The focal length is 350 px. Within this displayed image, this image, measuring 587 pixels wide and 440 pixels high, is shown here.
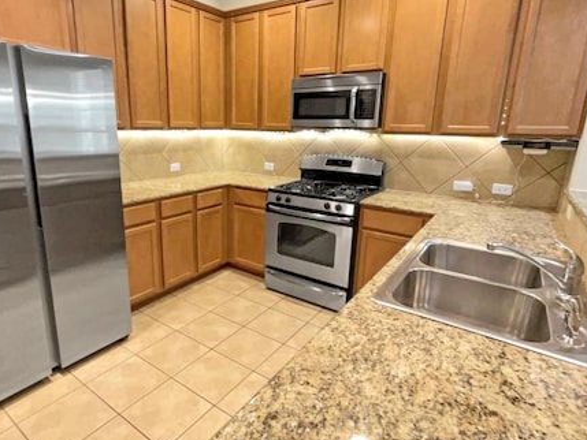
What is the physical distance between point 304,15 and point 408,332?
110 inches

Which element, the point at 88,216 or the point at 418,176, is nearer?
the point at 88,216

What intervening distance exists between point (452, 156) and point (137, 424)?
275 centimetres

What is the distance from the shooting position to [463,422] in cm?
73

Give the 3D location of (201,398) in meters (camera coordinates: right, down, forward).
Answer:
(-0.52, 0.98, 1.91)

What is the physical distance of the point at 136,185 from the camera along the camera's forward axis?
294 centimetres

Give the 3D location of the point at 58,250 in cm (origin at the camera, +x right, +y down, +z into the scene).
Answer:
(-133, 17, 182)

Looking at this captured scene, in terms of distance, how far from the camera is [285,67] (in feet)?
10.2

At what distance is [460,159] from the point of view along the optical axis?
283 centimetres

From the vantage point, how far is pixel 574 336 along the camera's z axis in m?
1.05

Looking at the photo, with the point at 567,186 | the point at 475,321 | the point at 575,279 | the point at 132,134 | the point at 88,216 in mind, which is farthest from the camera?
the point at 132,134

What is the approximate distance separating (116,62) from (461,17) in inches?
96.2

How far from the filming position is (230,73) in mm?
3392

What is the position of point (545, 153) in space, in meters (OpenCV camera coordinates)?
(1.65, -0.45, 2.56)

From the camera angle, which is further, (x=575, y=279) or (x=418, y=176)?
(x=418, y=176)

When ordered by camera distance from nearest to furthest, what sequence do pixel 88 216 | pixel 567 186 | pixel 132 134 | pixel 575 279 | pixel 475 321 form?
1. pixel 575 279
2. pixel 475 321
3. pixel 88 216
4. pixel 567 186
5. pixel 132 134

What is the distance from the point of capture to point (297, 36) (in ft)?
9.80

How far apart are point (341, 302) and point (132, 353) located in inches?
61.8

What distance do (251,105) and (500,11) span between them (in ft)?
6.53

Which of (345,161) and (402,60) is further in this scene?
(345,161)

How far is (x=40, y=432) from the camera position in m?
1.59

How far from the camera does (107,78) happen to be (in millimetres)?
1903

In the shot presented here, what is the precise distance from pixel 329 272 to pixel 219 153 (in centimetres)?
195
